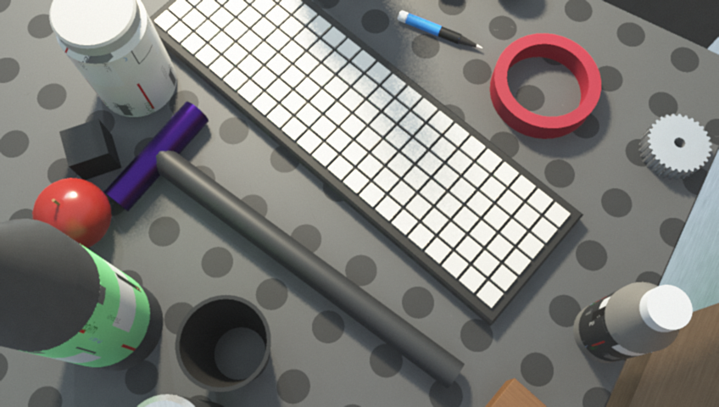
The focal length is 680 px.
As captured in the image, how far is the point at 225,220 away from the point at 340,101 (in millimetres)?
153

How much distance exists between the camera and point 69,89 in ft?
2.124

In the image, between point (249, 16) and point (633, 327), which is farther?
point (249, 16)

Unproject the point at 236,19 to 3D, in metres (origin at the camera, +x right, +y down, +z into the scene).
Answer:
(-0.119, -0.177, 0.653)

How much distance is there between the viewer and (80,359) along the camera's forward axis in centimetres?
47.6

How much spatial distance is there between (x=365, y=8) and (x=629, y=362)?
0.992 m

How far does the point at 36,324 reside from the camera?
1.260 feet

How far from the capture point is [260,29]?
65.0 cm

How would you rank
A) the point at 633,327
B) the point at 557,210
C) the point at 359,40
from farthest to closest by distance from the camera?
the point at 359,40 → the point at 557,210 → the point at 633,327

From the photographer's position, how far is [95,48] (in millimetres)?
525

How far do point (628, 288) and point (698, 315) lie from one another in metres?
0.853

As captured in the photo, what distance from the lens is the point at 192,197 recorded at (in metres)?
0.597

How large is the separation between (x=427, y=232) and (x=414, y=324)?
0.079m

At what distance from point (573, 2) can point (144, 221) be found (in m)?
0.469

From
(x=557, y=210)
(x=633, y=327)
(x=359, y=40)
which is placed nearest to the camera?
(x=633, y=327)

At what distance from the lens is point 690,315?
0.452 meters

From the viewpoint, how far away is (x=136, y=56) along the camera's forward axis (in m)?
0.554

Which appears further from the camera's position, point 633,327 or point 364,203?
point 364,203

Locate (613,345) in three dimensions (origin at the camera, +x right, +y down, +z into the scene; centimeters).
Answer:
(19.0, 10.7, 50.7)

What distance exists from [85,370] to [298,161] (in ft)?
0.837

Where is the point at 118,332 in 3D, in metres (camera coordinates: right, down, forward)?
(-0.172, 0.092, 0.482)

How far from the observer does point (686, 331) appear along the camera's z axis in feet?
4.059
